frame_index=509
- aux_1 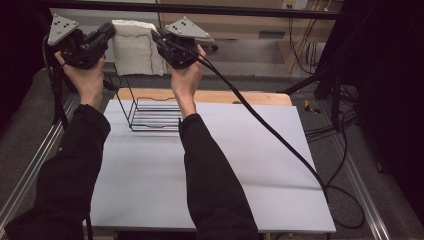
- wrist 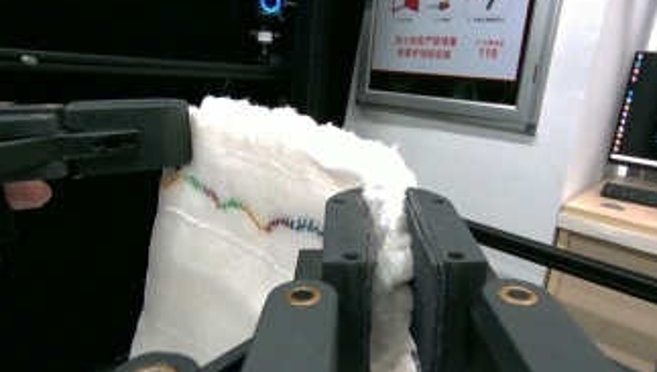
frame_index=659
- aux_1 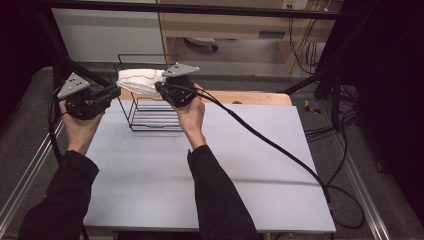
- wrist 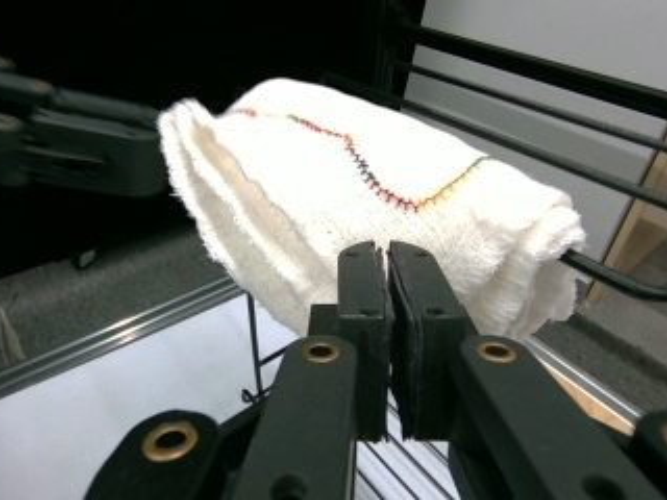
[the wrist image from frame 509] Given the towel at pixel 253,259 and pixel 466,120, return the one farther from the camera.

pixel 466,120

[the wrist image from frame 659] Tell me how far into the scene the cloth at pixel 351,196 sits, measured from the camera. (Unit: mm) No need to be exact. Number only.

123

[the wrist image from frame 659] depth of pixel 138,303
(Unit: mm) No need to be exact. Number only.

1388

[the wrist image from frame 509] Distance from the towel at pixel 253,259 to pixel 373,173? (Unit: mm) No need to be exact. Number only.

76

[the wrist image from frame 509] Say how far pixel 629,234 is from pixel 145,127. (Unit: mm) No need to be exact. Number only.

1187

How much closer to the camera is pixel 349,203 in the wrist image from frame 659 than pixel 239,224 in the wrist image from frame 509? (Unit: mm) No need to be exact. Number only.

48

